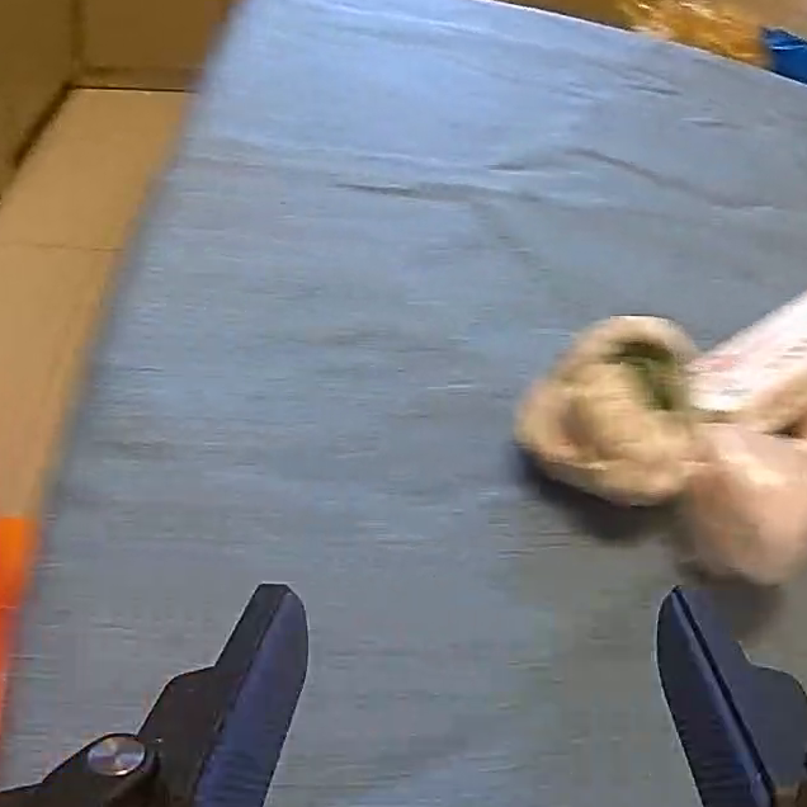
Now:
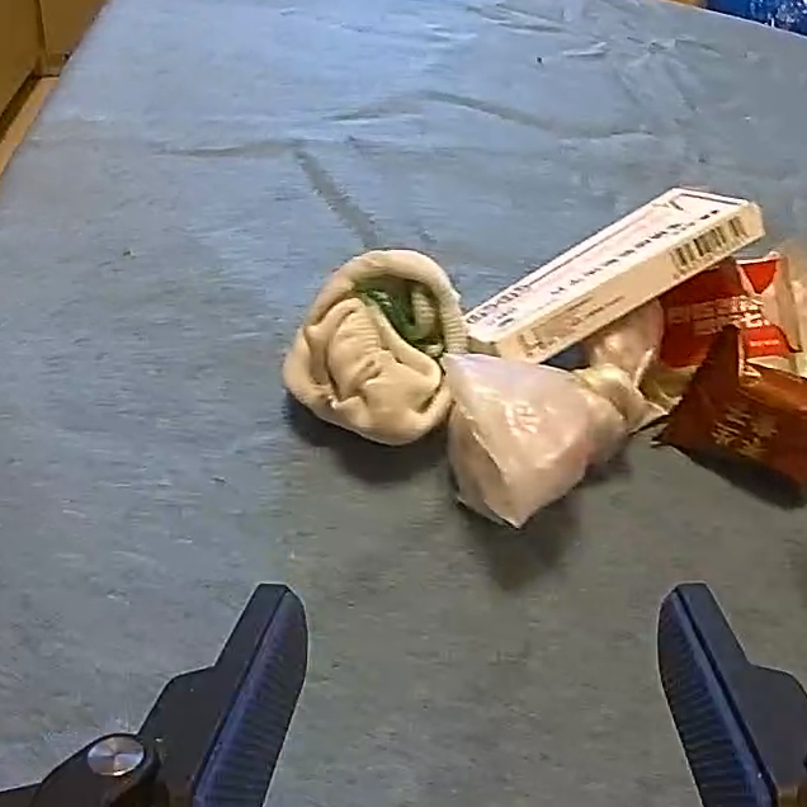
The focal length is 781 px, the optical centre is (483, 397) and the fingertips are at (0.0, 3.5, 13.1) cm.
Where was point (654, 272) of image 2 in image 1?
out of view
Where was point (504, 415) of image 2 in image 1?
[756, 484]
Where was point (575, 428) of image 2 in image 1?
out of view
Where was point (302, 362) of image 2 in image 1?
[552, 421]
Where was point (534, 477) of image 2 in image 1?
[784, 544]
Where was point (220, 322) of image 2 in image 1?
[423, 369]
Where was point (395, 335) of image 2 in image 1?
[647, 401]
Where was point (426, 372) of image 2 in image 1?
[677, 438]
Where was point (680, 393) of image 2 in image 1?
out of view
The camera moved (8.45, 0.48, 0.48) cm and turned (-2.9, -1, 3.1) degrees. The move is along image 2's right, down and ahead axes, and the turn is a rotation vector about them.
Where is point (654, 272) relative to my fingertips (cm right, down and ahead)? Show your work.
Same point in image 1: out of view, so can't triangulate
Depth by eye ≈ 25.8 cm
Right of the camera ≈ 5.8 cm
Down from the camera ≈ -4.3 cm
From the fingertips = (right, down, depth) − fingertips = (5.8, -4.3, 25.8) − (0.0, 3.5, 13.1) = (5.8, -7.8, 12.7) cm
If I closed now, would that point be between the fingertips? no
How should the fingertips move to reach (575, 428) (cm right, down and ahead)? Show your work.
Same point in image 1: out of view, so can't triangulate
Depth by eye ≈ 23.1 cm
Right of the camera = (x − centre x) × depth ÷ focal length = (575 − 483) × 23.1 ÷ 781 = 2.7 cm
Down from the camera = (y − centre y) × depth ÷ focal length = (428 − 397) × 23.1 ÷ 781 = 0.9 cm
From the fingertips = (right, down, depth) − fingertips = (2.7, 0.9, 23.1) − (0.0, 3.5, 13.1) = (2.7, -2.6, 10.0) cm
If I closed now, would that point be between the fingertips? no
